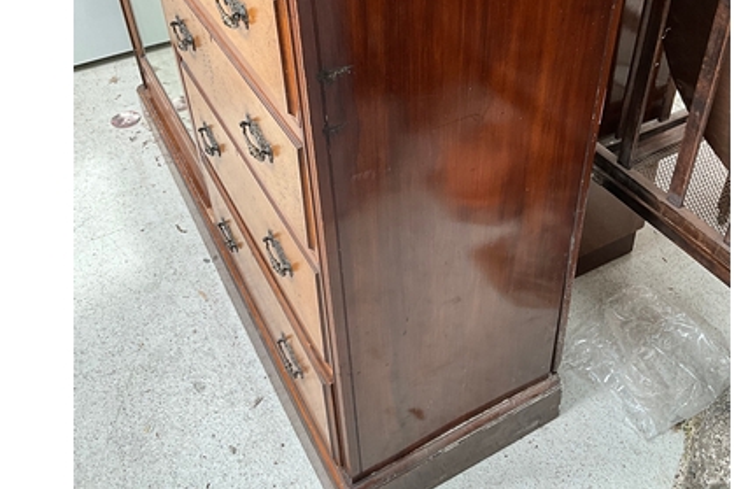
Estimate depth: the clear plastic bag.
2.09 m.
